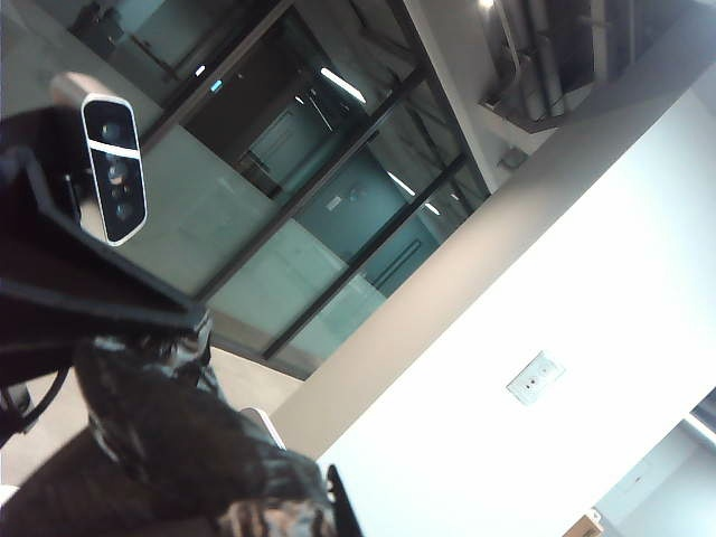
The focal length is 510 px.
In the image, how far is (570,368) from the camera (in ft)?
6.678

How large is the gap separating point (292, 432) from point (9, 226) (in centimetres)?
231.4

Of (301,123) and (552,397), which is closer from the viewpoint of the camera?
(552,397)

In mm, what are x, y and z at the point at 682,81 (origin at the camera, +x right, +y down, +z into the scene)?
(1261, -736, 2018)

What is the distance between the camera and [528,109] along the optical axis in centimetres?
379.8

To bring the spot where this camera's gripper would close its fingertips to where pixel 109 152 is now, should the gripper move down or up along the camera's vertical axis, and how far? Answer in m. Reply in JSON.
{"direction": "up", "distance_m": 0.088}

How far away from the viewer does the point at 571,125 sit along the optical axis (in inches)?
102.42

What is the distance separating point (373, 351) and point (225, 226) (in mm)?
1695

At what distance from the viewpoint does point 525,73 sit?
371.2 centimetres

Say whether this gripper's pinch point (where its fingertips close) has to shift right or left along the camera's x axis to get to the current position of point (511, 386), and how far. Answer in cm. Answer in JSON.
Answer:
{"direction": "right", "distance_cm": 59.3}

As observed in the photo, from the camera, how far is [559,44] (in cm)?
352.3

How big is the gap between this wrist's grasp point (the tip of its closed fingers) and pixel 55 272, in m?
0.114

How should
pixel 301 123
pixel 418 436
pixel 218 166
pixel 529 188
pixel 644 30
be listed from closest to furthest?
pixel 418 436
pixel 529 188
pixel 644 30
pixel 218 166
pixel 301 123

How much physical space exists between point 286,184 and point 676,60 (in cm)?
254.3

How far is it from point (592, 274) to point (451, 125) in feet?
7.749

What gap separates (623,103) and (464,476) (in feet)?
5.783

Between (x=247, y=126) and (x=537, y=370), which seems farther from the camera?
(x=247, y=126)

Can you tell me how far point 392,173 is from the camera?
4.307 m

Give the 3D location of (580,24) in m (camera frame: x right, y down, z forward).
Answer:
(1.436, -1.618, 3.404)

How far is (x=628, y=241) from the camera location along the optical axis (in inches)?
78.61

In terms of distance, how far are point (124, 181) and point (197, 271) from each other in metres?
3.534

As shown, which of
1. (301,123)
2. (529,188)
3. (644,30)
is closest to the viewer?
(529,188)

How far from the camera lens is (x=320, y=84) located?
372.1 centimetres

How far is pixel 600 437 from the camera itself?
6.790 ft

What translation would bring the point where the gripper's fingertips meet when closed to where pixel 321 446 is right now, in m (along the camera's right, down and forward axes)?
(-0.160, 0.676, 1.925)

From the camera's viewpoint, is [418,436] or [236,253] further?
[236,253]

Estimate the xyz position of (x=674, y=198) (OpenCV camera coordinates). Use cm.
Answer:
(120.4, -26.6, 198.9)
